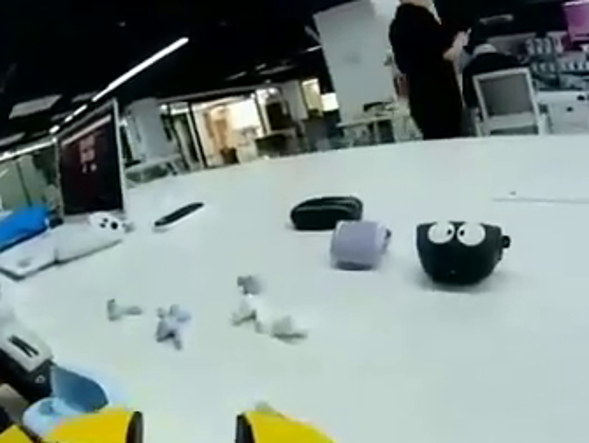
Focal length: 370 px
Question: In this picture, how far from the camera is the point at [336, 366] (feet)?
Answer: 0.7 feet.

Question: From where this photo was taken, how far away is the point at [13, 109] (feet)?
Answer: 13.4 feet.

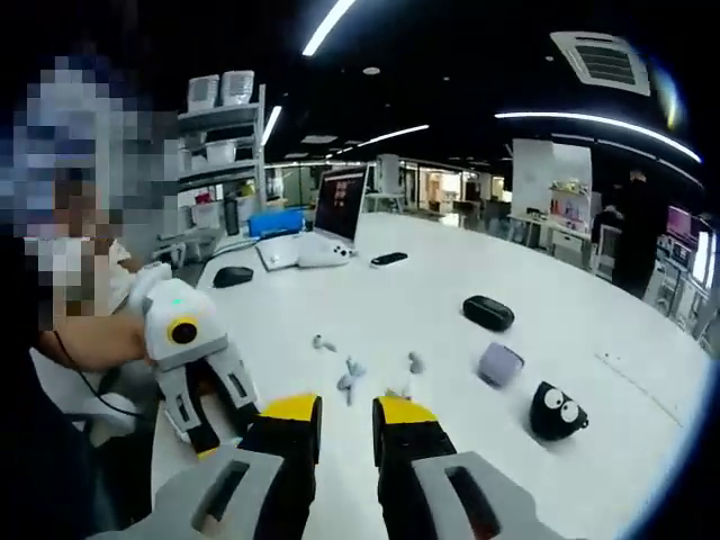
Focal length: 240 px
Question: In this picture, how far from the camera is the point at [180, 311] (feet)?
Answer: 0.5 feet.

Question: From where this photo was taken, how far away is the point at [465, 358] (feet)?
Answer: 0.9 feet.

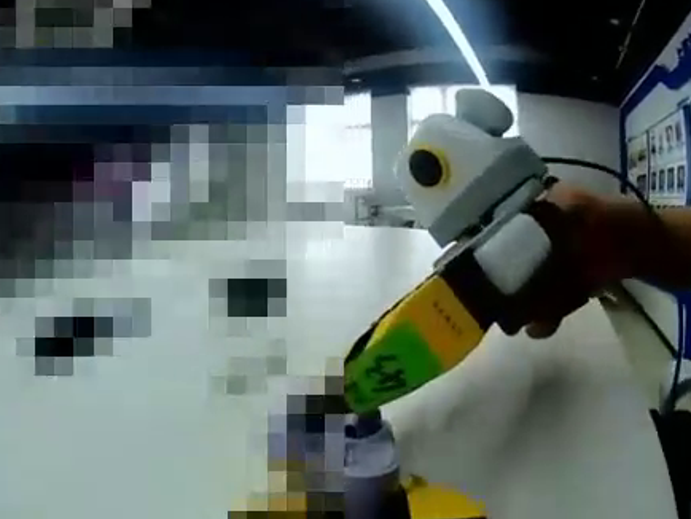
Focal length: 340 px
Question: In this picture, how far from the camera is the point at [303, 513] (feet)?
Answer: 0.2 feet.

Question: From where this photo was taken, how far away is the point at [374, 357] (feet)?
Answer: 0.3 feet.

